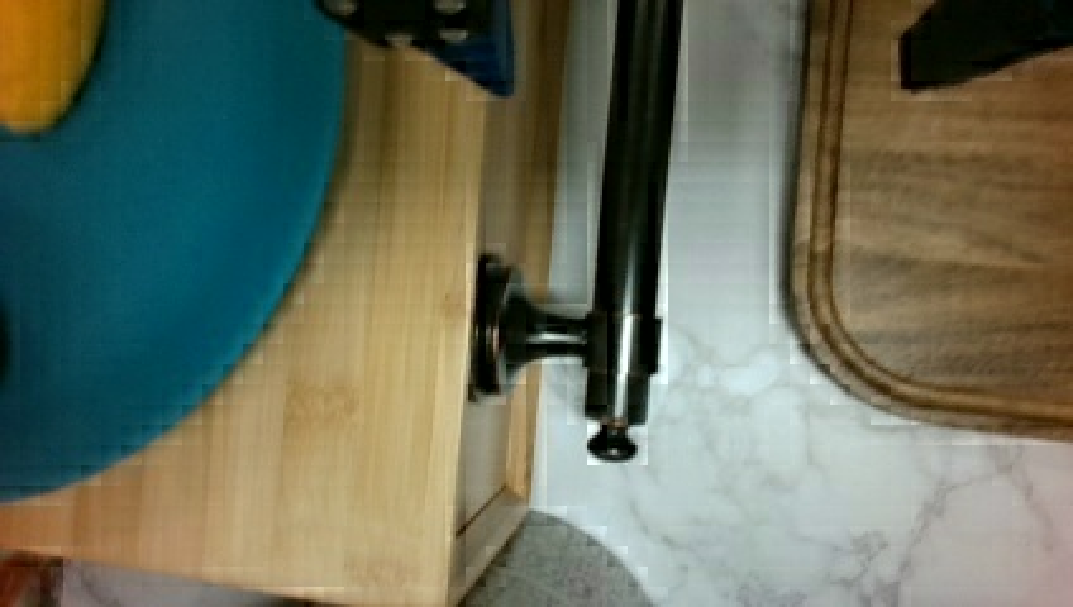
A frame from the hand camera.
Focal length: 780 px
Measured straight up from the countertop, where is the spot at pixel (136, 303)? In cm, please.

13.4 cm

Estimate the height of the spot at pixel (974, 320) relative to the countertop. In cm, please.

1.7 cm

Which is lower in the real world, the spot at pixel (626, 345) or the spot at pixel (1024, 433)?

the spot at pixel (1024, 433)

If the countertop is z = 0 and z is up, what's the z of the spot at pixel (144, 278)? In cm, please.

13.4 cm

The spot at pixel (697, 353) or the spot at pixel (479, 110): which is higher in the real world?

the spot at pixel (479, 110)

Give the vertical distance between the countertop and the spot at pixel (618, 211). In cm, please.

8.7 cm

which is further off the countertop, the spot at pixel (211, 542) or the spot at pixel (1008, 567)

the spot at pixel (211, 542)

